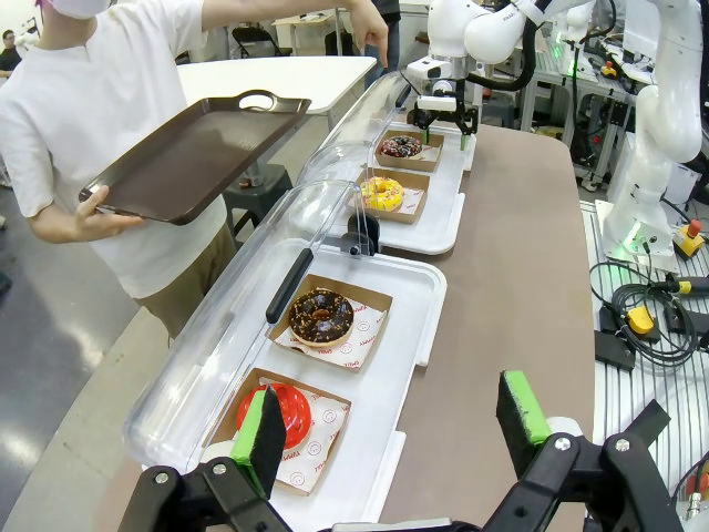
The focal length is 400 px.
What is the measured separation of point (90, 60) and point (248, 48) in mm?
3840

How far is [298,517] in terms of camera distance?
39.4cm

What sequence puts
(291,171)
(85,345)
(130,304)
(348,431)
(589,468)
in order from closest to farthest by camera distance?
1. (589,468)
2. (348,431)
3. (85,345)
4. (130,304)
5. (291,171)

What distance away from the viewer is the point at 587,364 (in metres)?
0.514

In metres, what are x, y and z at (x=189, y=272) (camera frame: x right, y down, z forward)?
(-0.381, 0.001, 0.884)

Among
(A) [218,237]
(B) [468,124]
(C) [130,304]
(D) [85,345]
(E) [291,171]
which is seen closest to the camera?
(B) [468,124]

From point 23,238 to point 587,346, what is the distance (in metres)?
3.416

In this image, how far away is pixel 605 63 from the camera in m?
2.017

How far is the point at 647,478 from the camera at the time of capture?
2.64 inches

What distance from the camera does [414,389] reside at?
514mm

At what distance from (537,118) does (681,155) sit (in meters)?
2.252

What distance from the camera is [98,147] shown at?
54.0 cm

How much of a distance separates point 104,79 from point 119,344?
150.3 centimetres

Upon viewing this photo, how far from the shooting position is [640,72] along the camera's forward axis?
1.689 m

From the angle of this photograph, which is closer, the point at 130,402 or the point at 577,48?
the point at 130,402

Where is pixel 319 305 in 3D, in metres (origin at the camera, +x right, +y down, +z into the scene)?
(-0.049, 0.048, 0.576)

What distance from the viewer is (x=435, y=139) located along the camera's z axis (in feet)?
3.025

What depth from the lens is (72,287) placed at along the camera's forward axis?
1.935 metres

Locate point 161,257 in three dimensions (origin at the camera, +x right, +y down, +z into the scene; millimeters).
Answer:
(-400, -29, 771)

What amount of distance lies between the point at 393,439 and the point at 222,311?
9.61 inches

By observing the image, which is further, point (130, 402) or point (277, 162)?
point (277, 162)

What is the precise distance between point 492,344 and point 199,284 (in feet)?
2.285

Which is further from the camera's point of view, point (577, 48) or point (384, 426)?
point (577, 48)
